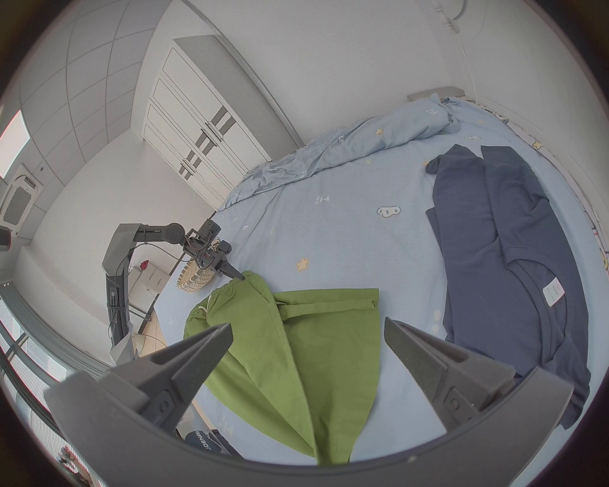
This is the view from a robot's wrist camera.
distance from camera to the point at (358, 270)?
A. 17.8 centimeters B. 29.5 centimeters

B. 29.5 centimeters

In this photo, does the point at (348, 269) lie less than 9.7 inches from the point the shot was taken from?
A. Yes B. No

B. No

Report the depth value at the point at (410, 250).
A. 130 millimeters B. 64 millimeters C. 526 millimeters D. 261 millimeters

D. 261 millimeters

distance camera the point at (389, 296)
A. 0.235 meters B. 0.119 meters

A. 0.235 meters

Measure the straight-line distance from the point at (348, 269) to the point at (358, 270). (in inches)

0.9 inches

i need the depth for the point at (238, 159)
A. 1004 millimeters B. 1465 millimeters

B. 1465 millimeters

